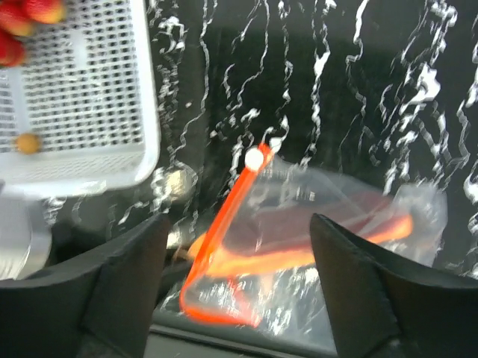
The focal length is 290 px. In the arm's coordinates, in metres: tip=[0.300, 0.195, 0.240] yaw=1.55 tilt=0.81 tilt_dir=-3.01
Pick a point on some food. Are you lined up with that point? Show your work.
Food: at (28, 145)
Spot straight below the gripper: (268, 184)
Error right in the image: about -0.313 m
Error up in the image: about 0.053 m
Image right, in the arm's axes = (cos(yaw), sin(yaw)) = (cos(1.55), sin(1.55)) = (0.021, 1.000)
Image up, in the arm's axes = (-sin(yaw), cos(yaw)) = (-1.000, 0.021)
Move = error right * image right + error up * image up = -0.313 * (0.021, 1.000) + 0.053 * (-1.000, 0.021) = (-0.060, -0.312) m
New position = tip + move = (0.300, 0.195) + (-0.060, -0.312) = (0.240, -0.117) m
Length of the move = sqrt((-0.060)^2 + (-0.312)^2) = 0.318 m
Lined up (within 0.02 m)? 0.318 >= 0.02, so no
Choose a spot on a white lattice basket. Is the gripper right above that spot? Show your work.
White lattice basket: at (82, 93)
Spot straight below the gripper: (268, 184)
Error right in the image: about -0.245 m
Error up in the image: about 0.121 m
Image right, in the arm's axes = (cos(yaw), sin(yaw)) = (cos(1.55), sin(1.55)) = (0.021, 1.000)
Image up, in the arm's axes = (-sin(yaw), cos(yaw)) = (-1.000, 0.021)
Move = error right * image right + error up * image up = -0.245 * (0.021, 1.000) + 0.121 * (-1.000, 0.021) = (-0.126, -0.242) m
New position = tip + move = (0.300, 0.195) + (-0.126, -0.242) = (0.174, -0.047) m
Length of the move = sqrt((-0.126)^2 + (-0.242)^2) = 0.273 m
Lined up (within 0.02 m)? 0.273 >= 0.02, so no
